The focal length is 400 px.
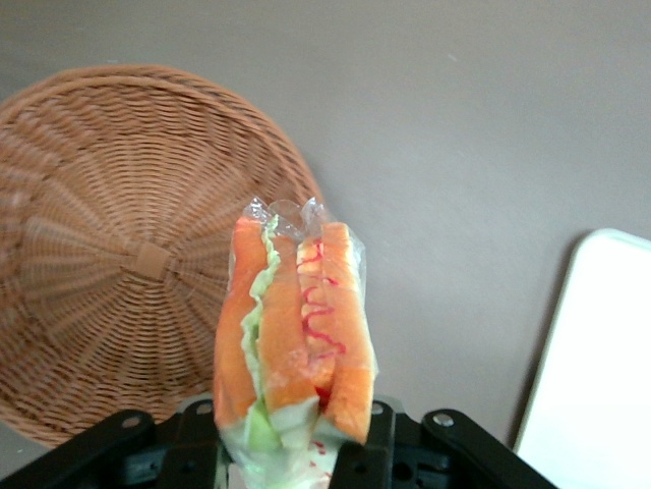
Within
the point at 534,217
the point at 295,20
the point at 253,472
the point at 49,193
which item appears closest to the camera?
the point at 253,472

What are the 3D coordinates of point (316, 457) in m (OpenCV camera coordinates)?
(-0.003, 0.055, 0.104)

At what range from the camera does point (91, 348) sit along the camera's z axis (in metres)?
0.32

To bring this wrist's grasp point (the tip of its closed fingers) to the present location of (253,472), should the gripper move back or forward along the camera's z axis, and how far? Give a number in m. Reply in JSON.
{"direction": "back", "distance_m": 0.059}

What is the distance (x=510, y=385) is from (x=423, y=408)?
8.8cm

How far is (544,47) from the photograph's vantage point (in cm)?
37.2

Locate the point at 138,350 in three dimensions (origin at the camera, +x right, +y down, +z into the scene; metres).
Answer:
(-0.158, 0.084, 0.327)

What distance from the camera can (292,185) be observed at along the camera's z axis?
298 millimetres

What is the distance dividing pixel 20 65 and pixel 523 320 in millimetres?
495

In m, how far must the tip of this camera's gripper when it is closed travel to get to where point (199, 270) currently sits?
0.19

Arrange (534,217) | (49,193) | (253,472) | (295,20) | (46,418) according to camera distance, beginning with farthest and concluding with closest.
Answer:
(534,217) > (295,20) > (49,193) > (46,418) > (253,472)

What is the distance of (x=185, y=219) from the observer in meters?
0.33

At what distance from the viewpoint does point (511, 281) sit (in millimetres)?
377

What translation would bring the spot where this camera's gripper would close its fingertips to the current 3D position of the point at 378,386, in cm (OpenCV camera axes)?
(5.9, 7.5, 20.3)

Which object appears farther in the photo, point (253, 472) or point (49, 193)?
point (49, 193)

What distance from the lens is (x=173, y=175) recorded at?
324mm

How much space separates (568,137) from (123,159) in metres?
0.41

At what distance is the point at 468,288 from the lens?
37.3 cm

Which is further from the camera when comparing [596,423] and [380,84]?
[596,423]

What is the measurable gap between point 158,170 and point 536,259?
35.3 cm

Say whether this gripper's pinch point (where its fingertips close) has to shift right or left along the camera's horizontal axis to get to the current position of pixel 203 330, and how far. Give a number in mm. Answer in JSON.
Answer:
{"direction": "left", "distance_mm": 92}

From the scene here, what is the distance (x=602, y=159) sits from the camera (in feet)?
1.26

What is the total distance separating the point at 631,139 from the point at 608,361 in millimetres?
219

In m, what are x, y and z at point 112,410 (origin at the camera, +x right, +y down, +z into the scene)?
(-0.172, 0.127, 0.312)

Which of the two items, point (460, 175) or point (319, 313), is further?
point (460, 175)

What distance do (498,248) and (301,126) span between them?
8.52 inches

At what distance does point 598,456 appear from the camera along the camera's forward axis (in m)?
0.39
